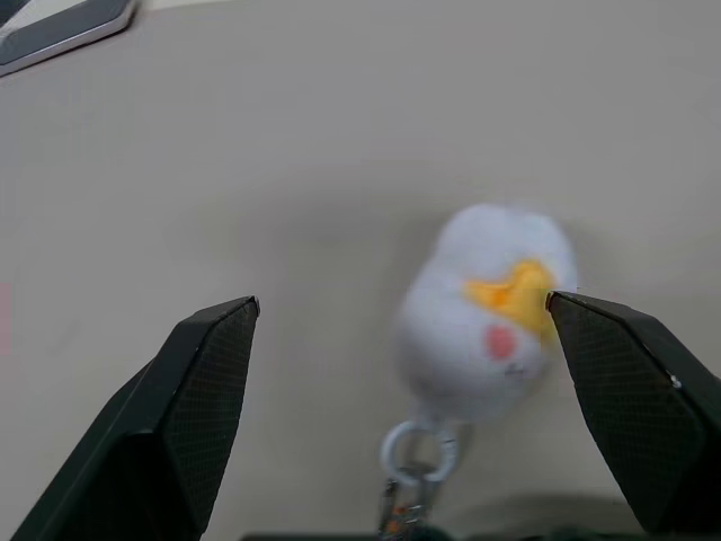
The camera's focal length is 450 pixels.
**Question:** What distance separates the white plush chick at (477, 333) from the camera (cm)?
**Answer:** 11.5 cm.

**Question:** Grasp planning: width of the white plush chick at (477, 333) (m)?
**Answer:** 0.041 m.

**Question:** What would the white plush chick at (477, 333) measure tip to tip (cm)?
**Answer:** 6.7 cm.

